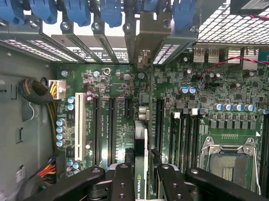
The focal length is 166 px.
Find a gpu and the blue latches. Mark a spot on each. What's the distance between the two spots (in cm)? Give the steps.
Gpu: at (141, 159), depth ≈ 13.5 cm
Blue latches: at (80, 10), depth ≈ 9.3 cm
Difference across the image ≈ 10.5 cm
Depth difference = 13.5 − 9.3 = 4.2 cm
Distance = √(difference across the image² + depth difference²) = √(10.5² + 4.2²) = 11.3 cm
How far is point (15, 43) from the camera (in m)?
0.130
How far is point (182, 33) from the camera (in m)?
0.106
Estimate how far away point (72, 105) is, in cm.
21.2
